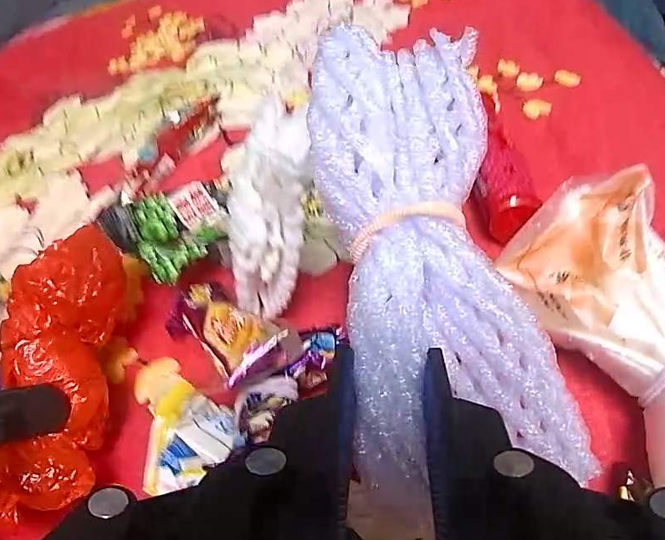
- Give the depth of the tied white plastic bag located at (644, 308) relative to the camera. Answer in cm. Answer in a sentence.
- From where the picture was taken, the tied white plastic bag located at (644, 308) is about 14.8 centimetres away.
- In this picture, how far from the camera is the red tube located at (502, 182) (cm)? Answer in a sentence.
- The camera sees the red tube located at (502, 182) at a depth of 22.0 centimetres.
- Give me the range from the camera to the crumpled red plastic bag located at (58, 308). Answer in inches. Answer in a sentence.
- The camera is separated from the crumpled red plastic bag located at (58, 308) by 7.1 inches.
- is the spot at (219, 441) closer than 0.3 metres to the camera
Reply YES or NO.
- YES
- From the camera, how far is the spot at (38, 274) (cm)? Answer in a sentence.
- In this image, the depth of the spot at (38, 274) is roughly 18.1 centimetres.
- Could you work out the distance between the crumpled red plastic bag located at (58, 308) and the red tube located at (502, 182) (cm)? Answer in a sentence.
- In the real scene, the crumpled red plastic bag located at (58, 308) and the red tube located at (502, 182) are separated by 19.6 centimetres, point to point.
